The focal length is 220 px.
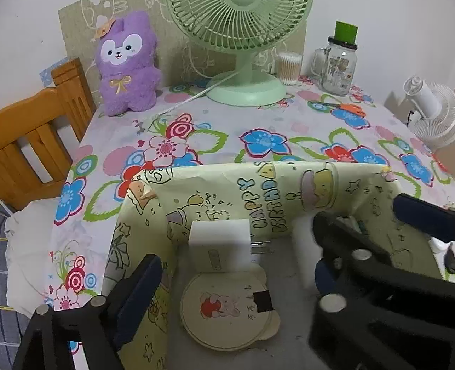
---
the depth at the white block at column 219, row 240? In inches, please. 5.8
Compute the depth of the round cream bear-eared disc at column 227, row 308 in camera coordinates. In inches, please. 5.9
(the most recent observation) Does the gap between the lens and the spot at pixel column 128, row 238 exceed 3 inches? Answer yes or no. yes
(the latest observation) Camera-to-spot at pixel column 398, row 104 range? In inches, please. 26.9
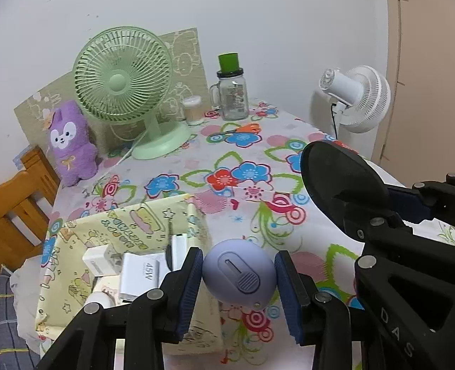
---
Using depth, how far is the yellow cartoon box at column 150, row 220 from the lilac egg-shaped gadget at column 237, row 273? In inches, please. 6.7
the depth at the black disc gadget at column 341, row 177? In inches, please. 4.4
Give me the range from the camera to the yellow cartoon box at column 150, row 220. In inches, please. 9.7
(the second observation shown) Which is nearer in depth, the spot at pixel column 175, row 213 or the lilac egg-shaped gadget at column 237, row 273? lilac egg-shaped gadget at column 237, row 273
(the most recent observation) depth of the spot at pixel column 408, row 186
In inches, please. 40.5
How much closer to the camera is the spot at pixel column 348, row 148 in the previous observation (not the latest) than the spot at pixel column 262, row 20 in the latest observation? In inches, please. 10.1
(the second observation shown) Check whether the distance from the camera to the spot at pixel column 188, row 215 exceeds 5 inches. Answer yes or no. yes
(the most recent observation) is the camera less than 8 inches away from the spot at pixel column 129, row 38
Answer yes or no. no
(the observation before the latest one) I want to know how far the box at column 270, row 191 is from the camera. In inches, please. 5.9
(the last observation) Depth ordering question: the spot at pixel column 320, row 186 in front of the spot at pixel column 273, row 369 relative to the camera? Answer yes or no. yes
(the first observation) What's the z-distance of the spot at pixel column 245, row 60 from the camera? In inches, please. 14.8
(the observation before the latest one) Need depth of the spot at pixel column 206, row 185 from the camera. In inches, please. 5.6
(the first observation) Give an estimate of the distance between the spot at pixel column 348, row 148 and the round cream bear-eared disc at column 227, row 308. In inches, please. 11.6
